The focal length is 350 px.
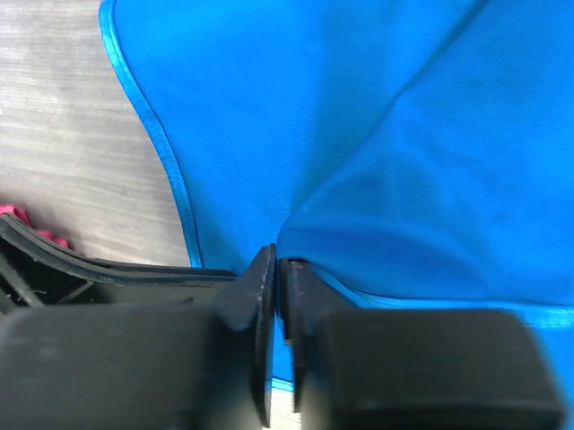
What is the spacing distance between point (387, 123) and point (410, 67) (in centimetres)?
2.2

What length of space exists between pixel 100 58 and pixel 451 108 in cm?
18.0

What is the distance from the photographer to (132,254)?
0.806 feet

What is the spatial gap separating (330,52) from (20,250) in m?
0.139

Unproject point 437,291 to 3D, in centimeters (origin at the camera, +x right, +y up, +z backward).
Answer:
(6.7, -3.5, -15.7)

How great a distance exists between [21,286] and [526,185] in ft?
0.607

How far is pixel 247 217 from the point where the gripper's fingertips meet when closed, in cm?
5.0

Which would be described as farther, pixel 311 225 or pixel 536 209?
pixel 311 225

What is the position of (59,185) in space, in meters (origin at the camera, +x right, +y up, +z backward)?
(-0.163, 0.020, -0.248)

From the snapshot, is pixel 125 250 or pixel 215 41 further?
pixel 125 250

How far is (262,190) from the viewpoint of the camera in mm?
182

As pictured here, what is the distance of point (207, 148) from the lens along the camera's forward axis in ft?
0.605

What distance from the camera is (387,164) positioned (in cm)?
14.4

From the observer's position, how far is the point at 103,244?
0.254m

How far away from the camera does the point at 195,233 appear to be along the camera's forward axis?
0.692ft

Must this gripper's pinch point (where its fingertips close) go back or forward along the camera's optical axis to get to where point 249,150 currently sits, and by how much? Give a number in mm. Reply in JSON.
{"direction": "forward", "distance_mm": 26}

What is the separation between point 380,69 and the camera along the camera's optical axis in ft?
0.452

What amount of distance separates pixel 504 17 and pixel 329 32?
60 millimetres

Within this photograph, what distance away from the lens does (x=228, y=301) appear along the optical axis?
88 mm

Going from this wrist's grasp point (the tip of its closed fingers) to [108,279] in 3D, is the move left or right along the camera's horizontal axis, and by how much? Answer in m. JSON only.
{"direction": "left", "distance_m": 0.069}

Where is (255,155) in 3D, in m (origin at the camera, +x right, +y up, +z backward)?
(-0.017, 0.030, -0.175)

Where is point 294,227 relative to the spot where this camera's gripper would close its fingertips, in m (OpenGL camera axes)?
(0.006, 0.012, -0.022)

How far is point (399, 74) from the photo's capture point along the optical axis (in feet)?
0.446

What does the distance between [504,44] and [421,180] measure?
0.176 feet

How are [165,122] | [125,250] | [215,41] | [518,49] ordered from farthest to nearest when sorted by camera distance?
[125,250] > [165,122] > [215,41] > [518,49]

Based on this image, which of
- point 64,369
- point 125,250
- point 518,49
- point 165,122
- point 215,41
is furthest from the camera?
point 125,250

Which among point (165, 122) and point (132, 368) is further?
point (165, 122)
